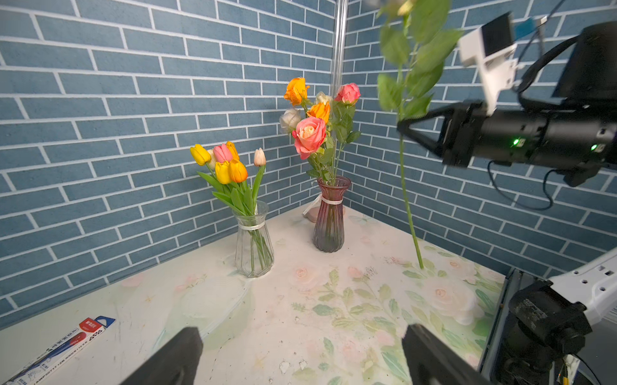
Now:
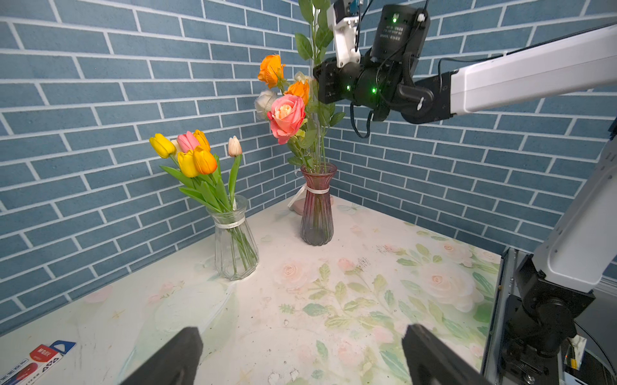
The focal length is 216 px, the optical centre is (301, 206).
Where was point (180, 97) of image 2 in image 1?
[215, 110]
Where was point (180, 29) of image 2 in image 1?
[220, 53]
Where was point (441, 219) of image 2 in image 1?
[449, 236]
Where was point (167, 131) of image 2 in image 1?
[201, 140]
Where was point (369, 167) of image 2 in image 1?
[381, 181]
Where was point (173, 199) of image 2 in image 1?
[200, 200]
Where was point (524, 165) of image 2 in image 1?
[531, 191]
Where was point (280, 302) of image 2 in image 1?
[292, 301]
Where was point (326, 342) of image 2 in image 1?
[332, 339]
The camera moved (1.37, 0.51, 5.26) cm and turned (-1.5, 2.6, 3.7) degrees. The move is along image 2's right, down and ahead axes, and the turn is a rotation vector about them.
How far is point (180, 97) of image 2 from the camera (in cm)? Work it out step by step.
In image 1: (215, 110)
Lens distortion: small, but non-square pixels can throw off triangulation
Depth by eye ≈ 55.6 cm
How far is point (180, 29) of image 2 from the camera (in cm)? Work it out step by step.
In image 1: (220, 53)
Lens distortion: small, but non-square pixels can throw off triangulation
Depth by eye ≈ 51.5 cm
